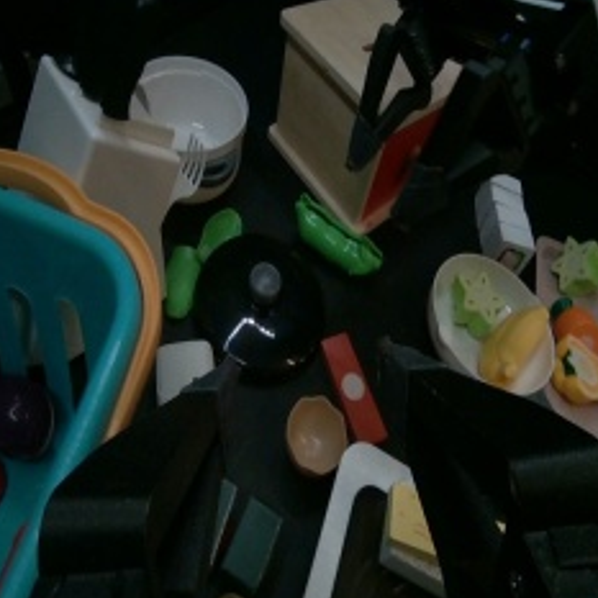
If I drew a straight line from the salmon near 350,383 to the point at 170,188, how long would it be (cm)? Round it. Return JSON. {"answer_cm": 18}
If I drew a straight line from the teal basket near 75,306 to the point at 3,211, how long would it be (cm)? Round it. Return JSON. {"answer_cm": 5}
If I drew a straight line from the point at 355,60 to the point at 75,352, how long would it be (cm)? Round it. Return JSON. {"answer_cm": 31}
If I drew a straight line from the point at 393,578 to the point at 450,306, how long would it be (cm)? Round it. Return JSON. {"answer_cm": 22}
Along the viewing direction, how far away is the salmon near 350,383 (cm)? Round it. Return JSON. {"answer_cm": 34}
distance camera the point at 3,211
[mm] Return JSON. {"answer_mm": 197}
